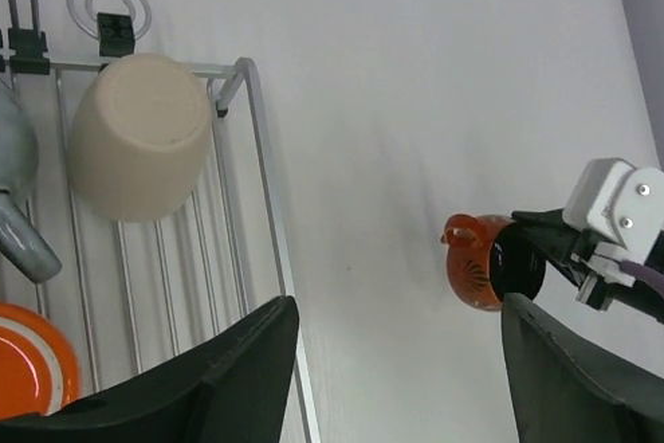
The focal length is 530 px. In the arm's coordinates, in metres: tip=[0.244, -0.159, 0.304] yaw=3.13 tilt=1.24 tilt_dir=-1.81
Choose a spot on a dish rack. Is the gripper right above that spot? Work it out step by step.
Dish rack: pixel (144, 291)
Where the gripper would land: (184, 365)
Error right in the picture ≈ -0.035 m
Error up in the picture ≈ 0.050 m
Picture right, in the arm's axes = (cos(yaw), sin(yaw)) = (cos(3.13), sin(3.13)) = (-1.000, 0.012)
Picture up, in the arm's axes = (-sin(yaw), cos(yaw)) = (-0.012, -1.000)
Move = error right × picture right + error up × picture up = -0.035 × (-1.000, 0.012) + 0.050 × (-0.012, -1.000) = (0.034, -0.050) m
Target = tip + move = (0.244, -0.159) + (0.034, -0.050) = (0.278, -0.209) m
Length of the move = √(0.034² + (-0.050)²) = 0.060 m
Lined up (within 0.02 m)? 0.060 ≥ 0.02, so no
